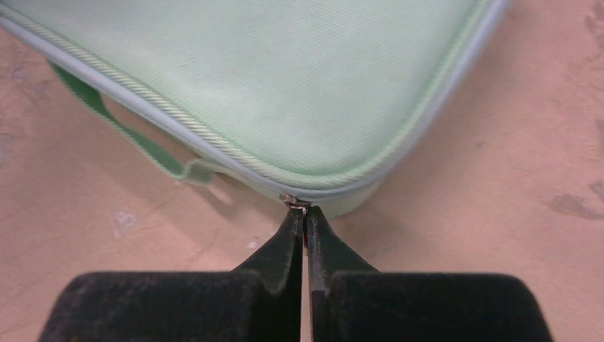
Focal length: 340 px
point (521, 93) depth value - 0.22 m
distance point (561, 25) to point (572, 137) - 0.08 m
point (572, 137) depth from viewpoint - 0.21 m
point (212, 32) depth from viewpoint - 0.15 m
